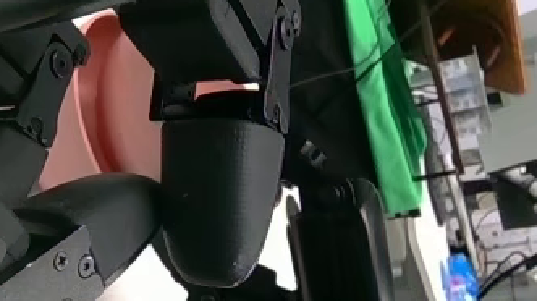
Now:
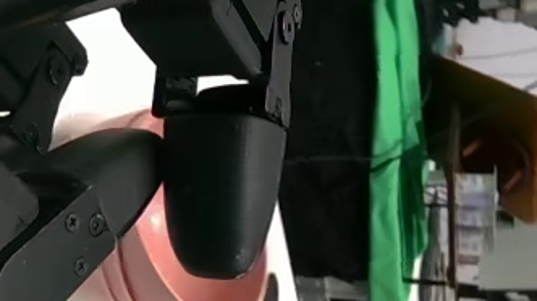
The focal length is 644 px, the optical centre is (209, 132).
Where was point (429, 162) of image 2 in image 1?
[409, 62]
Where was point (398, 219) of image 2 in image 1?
[394, 121]
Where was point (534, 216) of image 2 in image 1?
[521, 86]
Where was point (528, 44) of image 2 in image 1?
out of view
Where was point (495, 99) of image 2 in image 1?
out of view
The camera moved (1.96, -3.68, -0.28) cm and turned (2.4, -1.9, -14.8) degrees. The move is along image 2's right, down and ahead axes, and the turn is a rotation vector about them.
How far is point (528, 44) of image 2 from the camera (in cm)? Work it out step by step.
In image 1: out of view, so can't triangulate
Depth by eye ≈ 182.6 cm
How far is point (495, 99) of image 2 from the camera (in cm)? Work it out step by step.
In image 1: out of view, so can't triangulate
Depth by eye ≈ 119.1 cm
